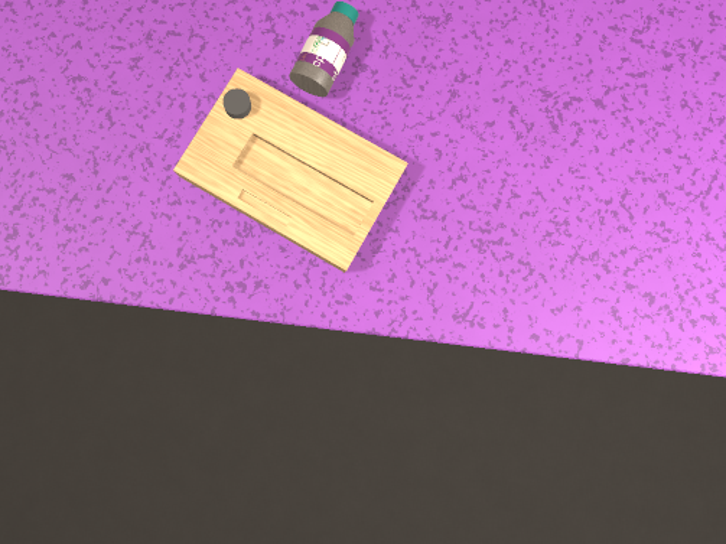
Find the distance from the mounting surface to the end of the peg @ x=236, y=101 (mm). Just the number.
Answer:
16
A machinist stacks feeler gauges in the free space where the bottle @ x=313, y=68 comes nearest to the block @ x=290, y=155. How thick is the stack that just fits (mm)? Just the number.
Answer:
23
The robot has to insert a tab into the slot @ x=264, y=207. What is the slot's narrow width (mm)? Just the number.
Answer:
11
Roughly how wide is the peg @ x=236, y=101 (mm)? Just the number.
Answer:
29
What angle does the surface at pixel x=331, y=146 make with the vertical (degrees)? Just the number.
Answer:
90
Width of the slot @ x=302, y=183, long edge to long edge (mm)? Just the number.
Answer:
43
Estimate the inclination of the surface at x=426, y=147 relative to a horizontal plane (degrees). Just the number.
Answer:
0
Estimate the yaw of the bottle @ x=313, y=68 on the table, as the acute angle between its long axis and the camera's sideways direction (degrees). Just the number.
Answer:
65
